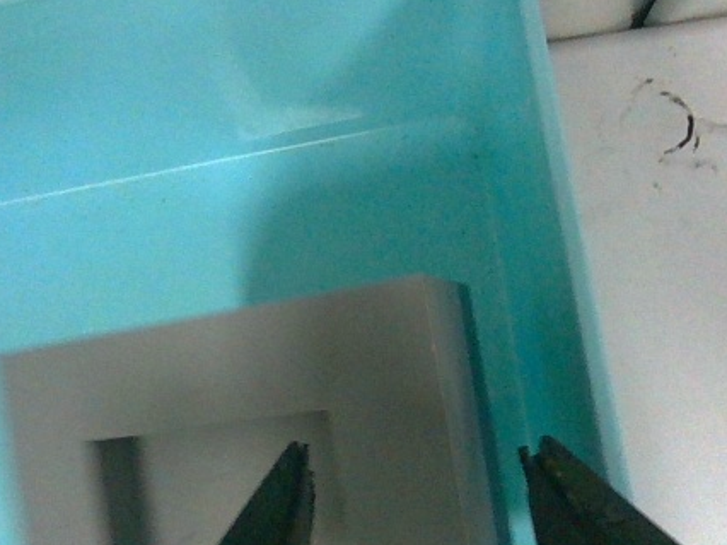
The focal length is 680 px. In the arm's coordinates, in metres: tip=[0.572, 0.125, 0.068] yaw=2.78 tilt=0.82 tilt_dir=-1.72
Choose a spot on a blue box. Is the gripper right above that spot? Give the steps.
Blue box: at (294, 105)
Going straight down, the gripper lands at: (443, 473)
Gap right in the image ≈ -0.044 m
Gap up in the image ≈ 0.120 m
Image right, in the arm's axes = (cos(yaw), sin(yaw)) = (cos(2.78), sin(2.78)) = (-0.935, 0.354)
Image up, in the arm's axes = (-sin(yaw), cos(yaw)) = (-0.354, -0.935)
Move = gap right × image right + gap up × image up = -0.044 × (-0.935, 0.354) + 0.120 × (-0.354, -0.935) = (-0.001, -0.128) m
New position = tip + move = (0.572, 0.125) + (-0.001, -0.128) = (0.571, -0.003) m
Distance to move = √((-0.001)² + (-0.128)²) = 0.128 m
Lined up (within 0.02 m)? 0.128 ≥ 0.02, so no
